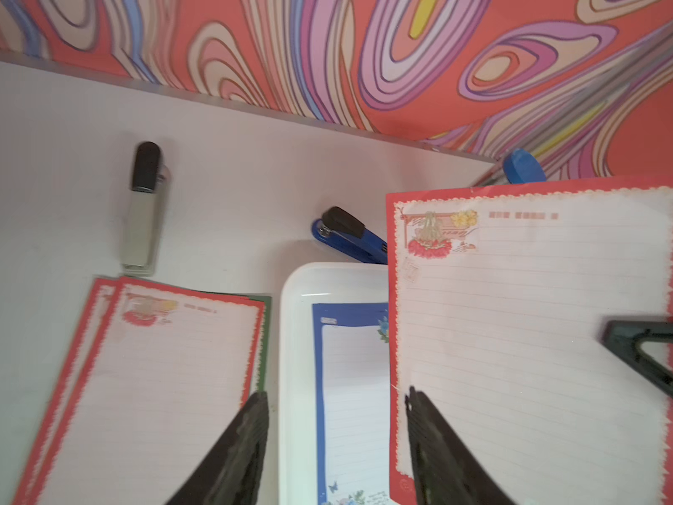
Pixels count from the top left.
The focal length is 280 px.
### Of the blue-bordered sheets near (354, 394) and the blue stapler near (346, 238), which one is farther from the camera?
The blue stapler

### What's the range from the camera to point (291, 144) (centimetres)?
Roughly 50.7 cm

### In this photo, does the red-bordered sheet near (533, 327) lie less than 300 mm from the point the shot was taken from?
Yes

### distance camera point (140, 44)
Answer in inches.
Roughly 16.2 in

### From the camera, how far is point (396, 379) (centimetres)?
Roughly 22.8 cm

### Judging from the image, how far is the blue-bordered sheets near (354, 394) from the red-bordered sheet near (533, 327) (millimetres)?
Roughly 266 mm

